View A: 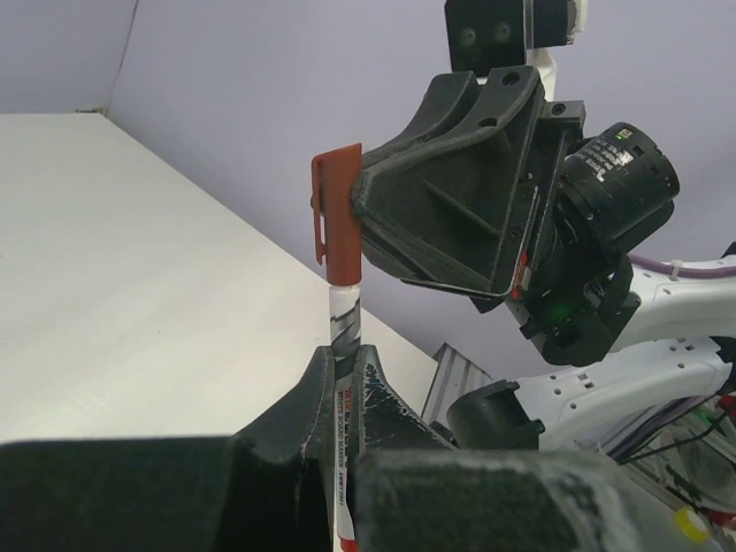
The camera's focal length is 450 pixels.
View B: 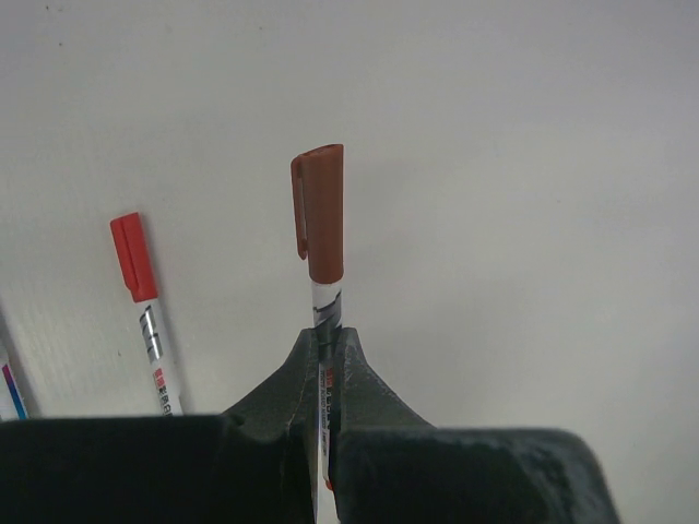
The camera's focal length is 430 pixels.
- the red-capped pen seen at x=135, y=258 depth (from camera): 191 mm
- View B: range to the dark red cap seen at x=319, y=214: 119 mm
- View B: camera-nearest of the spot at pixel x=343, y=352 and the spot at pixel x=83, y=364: the spot at pixel x=343, y=352
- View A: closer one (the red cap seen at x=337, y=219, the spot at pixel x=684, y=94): the red cap seen at x=337, y=219
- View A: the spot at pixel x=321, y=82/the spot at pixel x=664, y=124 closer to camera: the spot at pixel x=664, y=124
